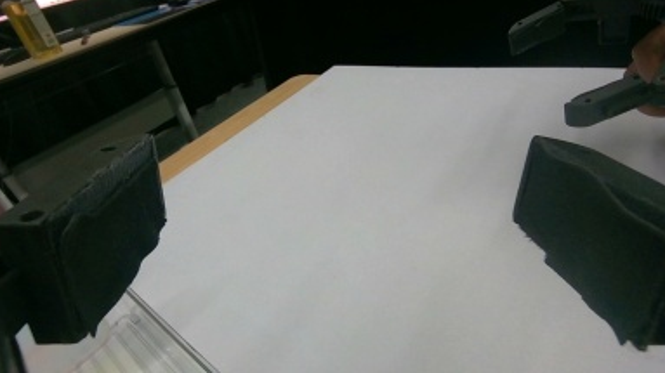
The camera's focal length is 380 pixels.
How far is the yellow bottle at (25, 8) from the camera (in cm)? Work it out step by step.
Physical size ~ 8.2 cm
Edges: (9, 18), (36, 2)
Size in pixels = sqrt((36 - 9)**2 + (18 - 2)**2) = 31 px
Distance from the camera = focal length * physical size / size in pixels = 380 * 8.2 / 31 = 100.5 cm
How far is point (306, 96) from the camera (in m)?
0.595
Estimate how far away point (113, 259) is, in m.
0.073
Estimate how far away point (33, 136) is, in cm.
156.1
